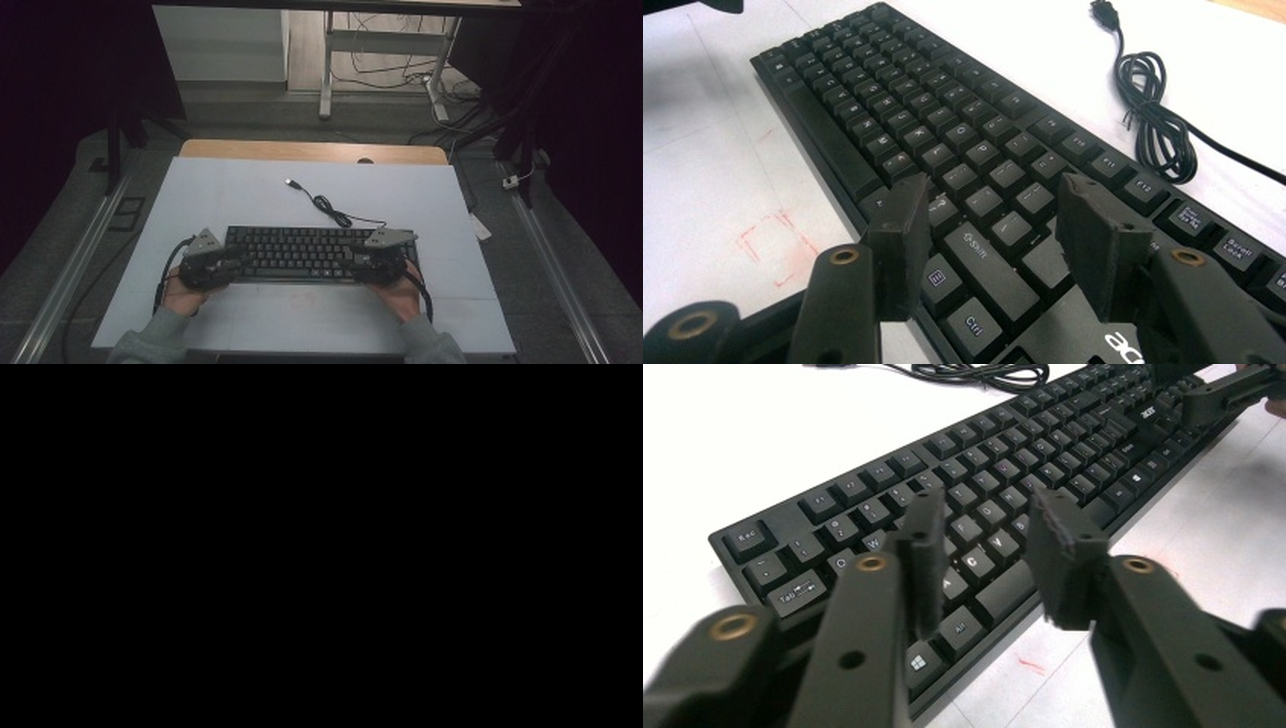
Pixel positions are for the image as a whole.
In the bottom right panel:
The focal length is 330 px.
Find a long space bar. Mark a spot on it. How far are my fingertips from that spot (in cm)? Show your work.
Where the fingertips would meet: pixel (978, 531), depth ≈ 10.8 cm
Long space bar: pixel (1007, 592), depth ≈ 16.2 cm
Forward = object depth − fingertip depth = 16.2 − 10.8 = 5.4 cm
Right of the fingertips ≈ 1.7 cm
Down from the fingertips ≈ 2.7 cm
Total distance = √(forward² + right² + down²) = √(5.4² + 1.7² + 2.7²) = 6.3 cm
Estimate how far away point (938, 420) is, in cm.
26.1
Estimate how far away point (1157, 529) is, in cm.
22.7
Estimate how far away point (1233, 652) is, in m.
0.055
